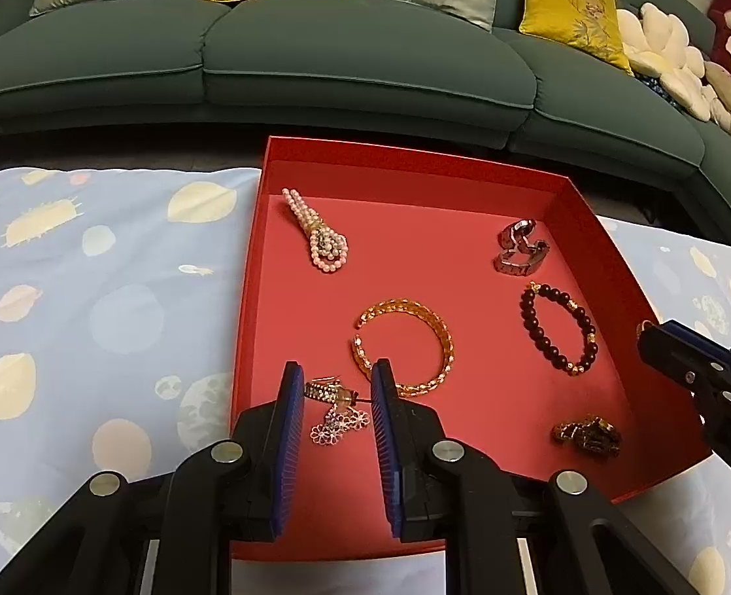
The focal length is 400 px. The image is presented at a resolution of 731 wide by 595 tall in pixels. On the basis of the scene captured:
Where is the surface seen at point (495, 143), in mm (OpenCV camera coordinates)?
(316, -363, 888)

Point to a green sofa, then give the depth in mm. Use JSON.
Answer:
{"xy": [339, 52], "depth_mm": 667}

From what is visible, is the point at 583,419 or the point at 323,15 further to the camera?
the point at 323,15

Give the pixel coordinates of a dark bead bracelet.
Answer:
[559,328]

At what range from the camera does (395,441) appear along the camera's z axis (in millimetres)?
86

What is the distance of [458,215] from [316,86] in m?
0.537

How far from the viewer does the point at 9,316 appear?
6.98 inches

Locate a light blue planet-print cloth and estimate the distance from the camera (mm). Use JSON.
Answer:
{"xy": [64, 320], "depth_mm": 187}

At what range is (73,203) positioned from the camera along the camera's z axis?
244 millimetres

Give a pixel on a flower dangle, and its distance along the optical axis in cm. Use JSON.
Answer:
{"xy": [332, 412], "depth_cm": 18.9}

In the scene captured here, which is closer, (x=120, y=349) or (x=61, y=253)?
(x=120, y=349)

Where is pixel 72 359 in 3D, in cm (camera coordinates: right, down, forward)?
(-15.6, 3.6, 17.5)

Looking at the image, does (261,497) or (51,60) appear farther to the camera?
(51,60)

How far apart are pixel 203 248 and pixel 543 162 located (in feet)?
3.258

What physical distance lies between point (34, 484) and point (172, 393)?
3.59 inches

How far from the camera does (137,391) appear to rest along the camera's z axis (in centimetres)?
17.6

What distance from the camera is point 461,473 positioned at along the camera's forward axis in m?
0.073

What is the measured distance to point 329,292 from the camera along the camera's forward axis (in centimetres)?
23.8

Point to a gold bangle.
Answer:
(410, 336)

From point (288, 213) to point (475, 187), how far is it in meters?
0.143

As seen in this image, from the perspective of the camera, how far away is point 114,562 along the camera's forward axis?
0.048 metres

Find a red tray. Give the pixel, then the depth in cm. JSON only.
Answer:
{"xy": [656, 474], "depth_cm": 18.7}

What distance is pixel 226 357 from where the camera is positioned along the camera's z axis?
20.0 centimetres
